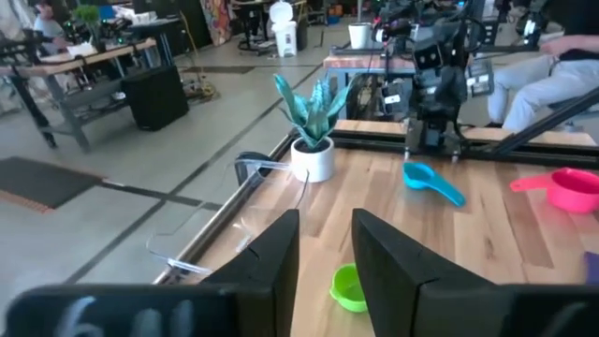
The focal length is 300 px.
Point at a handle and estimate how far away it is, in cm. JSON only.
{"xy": [539, 182], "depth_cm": 54.7}
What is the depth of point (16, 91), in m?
2.837
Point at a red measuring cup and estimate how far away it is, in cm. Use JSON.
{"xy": [571, 183], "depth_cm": 54.9}
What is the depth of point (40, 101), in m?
3.412
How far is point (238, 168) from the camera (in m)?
0.681
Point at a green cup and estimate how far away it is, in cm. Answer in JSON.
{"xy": [346, 288], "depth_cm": 43.1}
